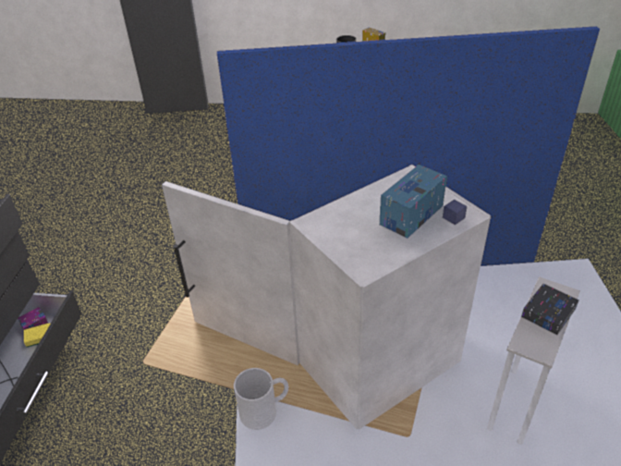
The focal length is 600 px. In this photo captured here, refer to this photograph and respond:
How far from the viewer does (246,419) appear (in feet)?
4.37

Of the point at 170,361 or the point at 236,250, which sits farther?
the point at 170,361

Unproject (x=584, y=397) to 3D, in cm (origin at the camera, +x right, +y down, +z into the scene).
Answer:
(62.9, 37.7, 138.8)

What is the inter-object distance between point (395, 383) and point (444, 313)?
191 millimetres

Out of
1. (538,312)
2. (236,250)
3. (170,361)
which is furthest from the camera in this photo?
(170,361)

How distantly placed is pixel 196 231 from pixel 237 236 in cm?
11.8

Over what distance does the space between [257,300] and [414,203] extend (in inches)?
18.79

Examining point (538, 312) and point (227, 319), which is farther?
point (227, 319)

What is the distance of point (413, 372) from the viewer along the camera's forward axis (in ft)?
4.42

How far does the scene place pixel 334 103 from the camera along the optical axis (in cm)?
169.3

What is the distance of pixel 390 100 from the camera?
1699 mm

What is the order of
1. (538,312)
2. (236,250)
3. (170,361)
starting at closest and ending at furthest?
(538,312) → (236,250) → (170,361)

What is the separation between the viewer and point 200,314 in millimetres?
1559

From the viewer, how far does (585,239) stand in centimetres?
270.8

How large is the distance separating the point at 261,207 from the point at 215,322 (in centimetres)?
49.3

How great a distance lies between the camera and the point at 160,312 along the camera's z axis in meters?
2.46

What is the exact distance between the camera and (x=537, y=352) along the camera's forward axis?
3.680 feet

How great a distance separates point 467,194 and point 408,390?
0.79 m

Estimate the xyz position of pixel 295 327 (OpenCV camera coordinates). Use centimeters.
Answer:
(-3.6, 21.9, 138.5)

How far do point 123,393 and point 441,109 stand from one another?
1.47 m

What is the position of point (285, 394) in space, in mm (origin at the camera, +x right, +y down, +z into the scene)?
(-58, 369, 1372)

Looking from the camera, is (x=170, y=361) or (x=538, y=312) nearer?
(x=538, y=312)

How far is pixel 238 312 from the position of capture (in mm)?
1459
